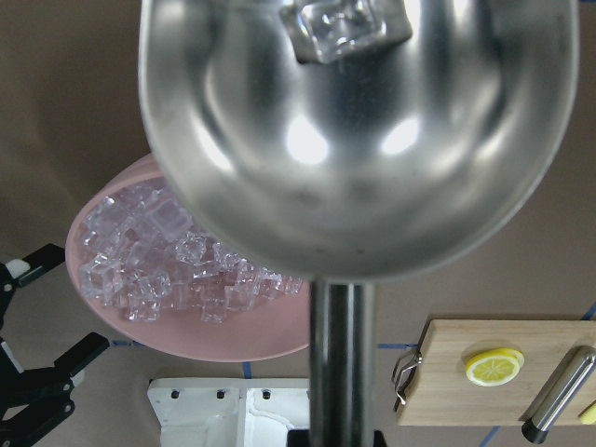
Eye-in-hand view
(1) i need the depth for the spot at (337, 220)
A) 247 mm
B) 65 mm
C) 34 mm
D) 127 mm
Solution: D) 127 mm
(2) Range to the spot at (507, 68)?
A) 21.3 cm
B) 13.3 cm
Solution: B) 13.3 cm
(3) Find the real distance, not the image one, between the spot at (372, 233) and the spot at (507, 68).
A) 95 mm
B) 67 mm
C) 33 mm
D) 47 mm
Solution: B) 67 mm
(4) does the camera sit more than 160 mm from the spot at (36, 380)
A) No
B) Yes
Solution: B) Yes
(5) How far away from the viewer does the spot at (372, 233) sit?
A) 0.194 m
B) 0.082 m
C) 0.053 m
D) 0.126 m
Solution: D) 0.126 m
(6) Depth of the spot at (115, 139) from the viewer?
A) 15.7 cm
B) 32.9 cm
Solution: B) 32.9 cm
